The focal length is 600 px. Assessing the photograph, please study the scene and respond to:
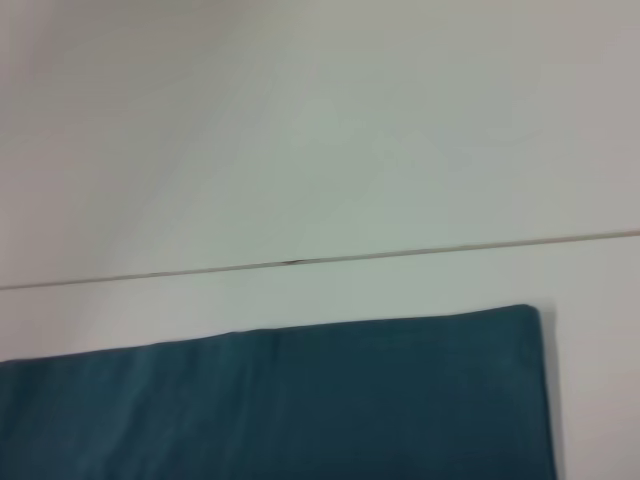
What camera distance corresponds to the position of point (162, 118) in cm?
58.4

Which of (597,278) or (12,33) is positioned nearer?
(597,278)

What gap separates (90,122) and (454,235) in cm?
42.6

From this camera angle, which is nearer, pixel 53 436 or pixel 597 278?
pixel 597 278

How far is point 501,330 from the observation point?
0.33 meters

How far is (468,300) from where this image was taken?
0.34 meters

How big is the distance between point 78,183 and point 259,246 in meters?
0.23

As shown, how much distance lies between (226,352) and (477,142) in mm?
219

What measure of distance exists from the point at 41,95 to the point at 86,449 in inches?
18.87

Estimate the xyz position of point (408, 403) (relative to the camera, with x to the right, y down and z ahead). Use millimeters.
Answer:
(43, 84, 320)

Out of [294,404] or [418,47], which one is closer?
[294,404]

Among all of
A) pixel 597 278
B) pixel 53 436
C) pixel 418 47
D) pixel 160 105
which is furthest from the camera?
pixel 160 105

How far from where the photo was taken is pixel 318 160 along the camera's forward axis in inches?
18.34

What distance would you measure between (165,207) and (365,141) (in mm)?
173

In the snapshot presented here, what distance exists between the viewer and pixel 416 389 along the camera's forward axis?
323 millimetres

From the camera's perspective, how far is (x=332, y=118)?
19.37 inches

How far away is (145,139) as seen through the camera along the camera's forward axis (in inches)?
22.52

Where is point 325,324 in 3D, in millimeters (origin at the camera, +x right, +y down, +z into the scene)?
(0, 50, 370)

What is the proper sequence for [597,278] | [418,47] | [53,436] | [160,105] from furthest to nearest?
[160,105] → [418,47] → [53,436] → [597,278]

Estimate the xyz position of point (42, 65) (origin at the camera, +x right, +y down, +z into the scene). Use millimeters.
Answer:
(-350, -220, 756)

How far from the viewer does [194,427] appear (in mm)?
359

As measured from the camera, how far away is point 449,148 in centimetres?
42.3

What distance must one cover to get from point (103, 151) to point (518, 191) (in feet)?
1.30
